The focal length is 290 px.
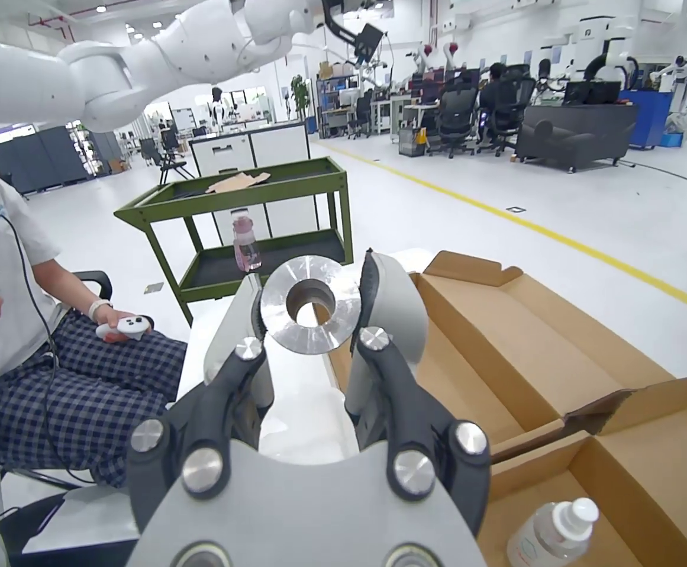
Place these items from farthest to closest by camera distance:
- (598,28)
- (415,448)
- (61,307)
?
(598,28) > (61,307) > (415,448)

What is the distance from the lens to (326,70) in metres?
5.10

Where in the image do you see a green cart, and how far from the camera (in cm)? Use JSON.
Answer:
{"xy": [249, 197], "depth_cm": 81.0}

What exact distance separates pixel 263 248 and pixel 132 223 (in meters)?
0.54

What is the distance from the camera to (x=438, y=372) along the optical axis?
0.44 meters

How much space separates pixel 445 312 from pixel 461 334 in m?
0.05

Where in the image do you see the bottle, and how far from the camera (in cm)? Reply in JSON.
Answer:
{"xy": [550, 537], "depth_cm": 19.5}

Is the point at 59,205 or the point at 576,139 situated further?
the point at 59,205

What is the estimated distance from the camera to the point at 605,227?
1.94 metres

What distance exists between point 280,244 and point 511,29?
563.0cm

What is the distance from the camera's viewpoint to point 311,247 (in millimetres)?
1231

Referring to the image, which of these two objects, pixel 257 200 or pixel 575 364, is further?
pixel 257 200

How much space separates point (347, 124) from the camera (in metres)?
5.45

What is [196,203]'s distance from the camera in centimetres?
78.4

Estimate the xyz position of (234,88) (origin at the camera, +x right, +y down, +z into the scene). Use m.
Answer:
(-2.019, -3.608, 4.888)

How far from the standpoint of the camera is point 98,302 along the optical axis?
25.62 inches

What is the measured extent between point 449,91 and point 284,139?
308.7 cm

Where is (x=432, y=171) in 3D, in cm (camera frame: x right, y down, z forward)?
(105.1, -133.8, 338.8)

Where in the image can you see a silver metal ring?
(311, 313)

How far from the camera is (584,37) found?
2.78 m
